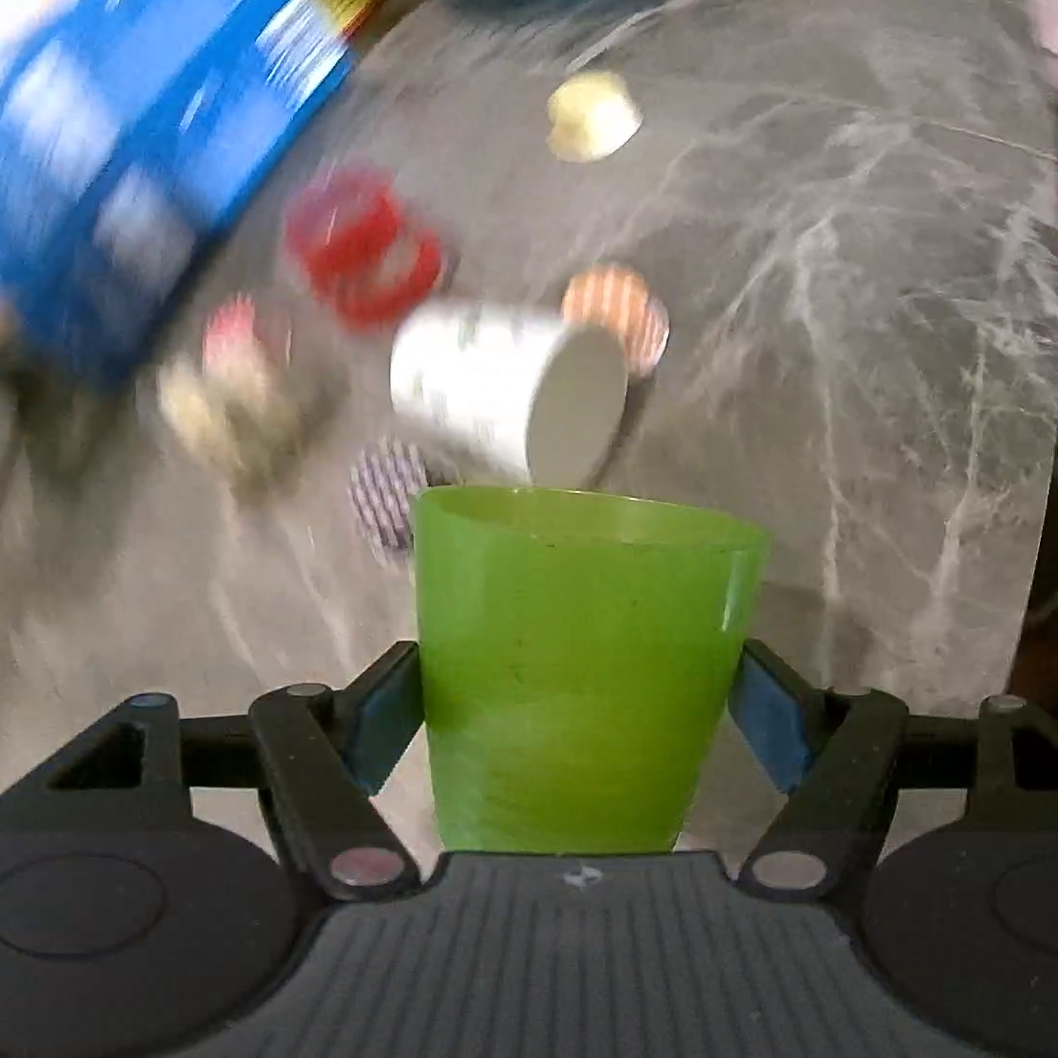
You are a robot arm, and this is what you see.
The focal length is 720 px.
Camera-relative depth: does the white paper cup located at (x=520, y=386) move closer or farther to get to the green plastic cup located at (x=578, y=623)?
Closer.

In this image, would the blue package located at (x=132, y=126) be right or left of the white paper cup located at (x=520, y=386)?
Left.

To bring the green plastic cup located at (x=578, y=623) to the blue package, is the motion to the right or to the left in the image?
Left.

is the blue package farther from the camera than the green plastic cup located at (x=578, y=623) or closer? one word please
Farther.

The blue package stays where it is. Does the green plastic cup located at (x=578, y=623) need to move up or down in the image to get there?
Up.

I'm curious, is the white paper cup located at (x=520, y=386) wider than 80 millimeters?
No.

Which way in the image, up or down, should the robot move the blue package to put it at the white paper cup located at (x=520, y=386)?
Down.

